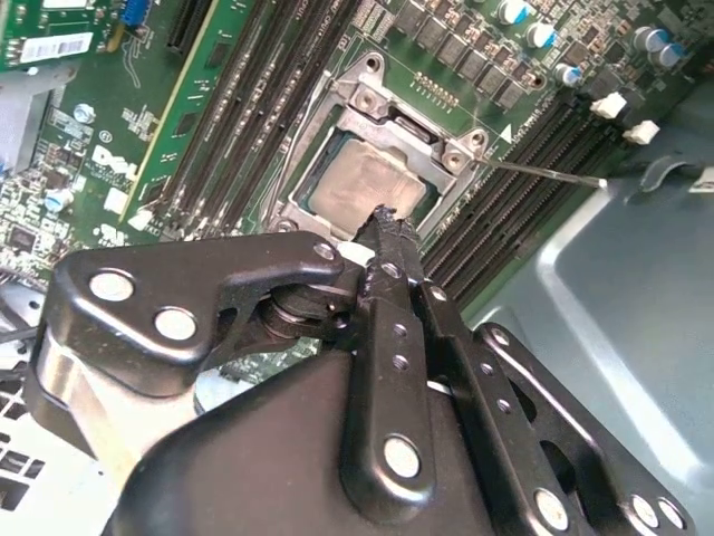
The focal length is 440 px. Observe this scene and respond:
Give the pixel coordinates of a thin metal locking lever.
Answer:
(547, 173)

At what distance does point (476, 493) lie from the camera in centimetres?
7.0

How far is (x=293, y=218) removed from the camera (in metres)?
0.207

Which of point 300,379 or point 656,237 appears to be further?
point 656,237

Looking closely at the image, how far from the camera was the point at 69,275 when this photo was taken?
0.066 metres

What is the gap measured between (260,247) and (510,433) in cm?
6.3

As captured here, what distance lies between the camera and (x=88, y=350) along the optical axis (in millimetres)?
65

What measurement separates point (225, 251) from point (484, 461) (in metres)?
0.063

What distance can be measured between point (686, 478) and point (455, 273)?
0.127 metres

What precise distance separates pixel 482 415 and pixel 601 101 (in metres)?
0.151

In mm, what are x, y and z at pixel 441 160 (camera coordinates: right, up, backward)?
(39, 47, -198)

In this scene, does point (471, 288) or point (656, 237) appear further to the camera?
point (471, 288)

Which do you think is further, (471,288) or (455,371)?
(471,288)

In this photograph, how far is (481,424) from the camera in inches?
3.07

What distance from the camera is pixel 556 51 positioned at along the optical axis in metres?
0.177

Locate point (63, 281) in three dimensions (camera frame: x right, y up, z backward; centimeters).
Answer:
(-4.4, -0.2, -6.5)

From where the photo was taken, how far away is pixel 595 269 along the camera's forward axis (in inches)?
7.62

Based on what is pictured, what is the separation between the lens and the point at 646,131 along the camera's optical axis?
0.176 m
